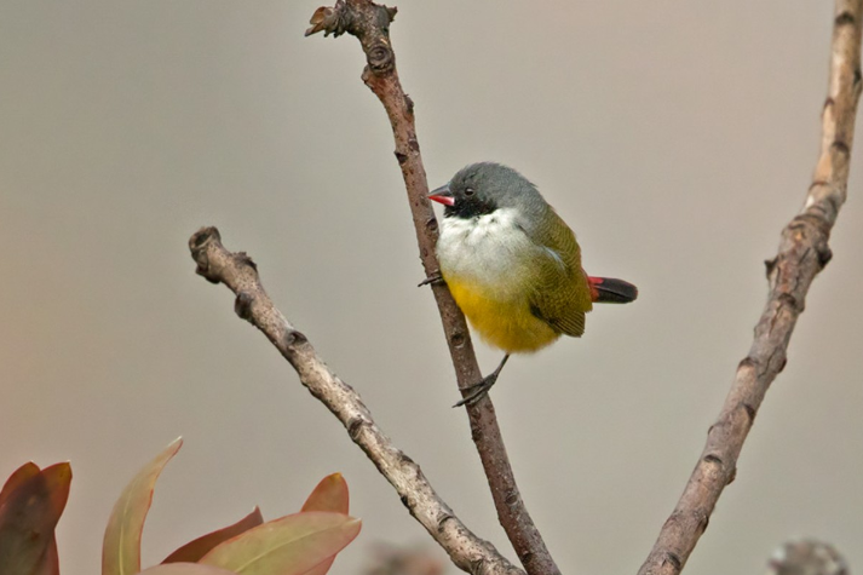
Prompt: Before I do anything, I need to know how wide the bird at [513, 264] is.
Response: 3.9 centimetres

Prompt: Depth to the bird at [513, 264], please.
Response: 42.9 centimetres

